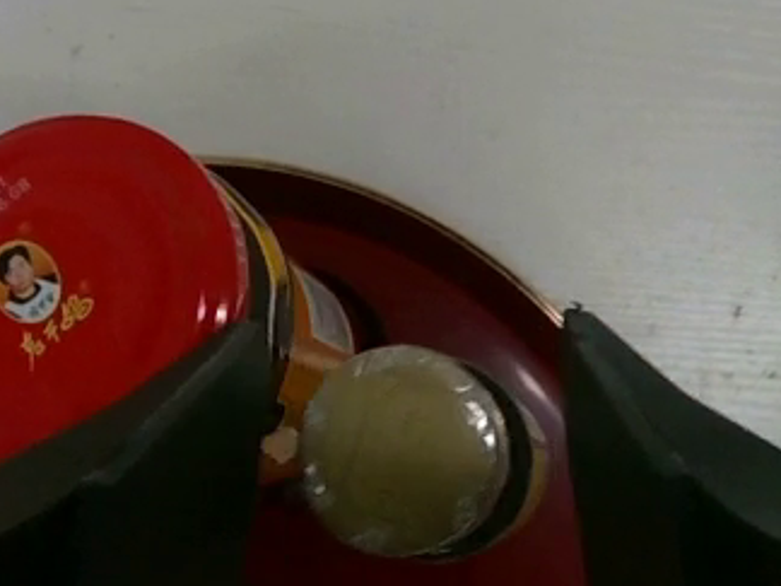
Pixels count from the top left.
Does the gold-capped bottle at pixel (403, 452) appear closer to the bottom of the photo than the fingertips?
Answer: Yes
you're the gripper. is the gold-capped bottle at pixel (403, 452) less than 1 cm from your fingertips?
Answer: No
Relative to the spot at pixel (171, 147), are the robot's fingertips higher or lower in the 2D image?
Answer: Lower
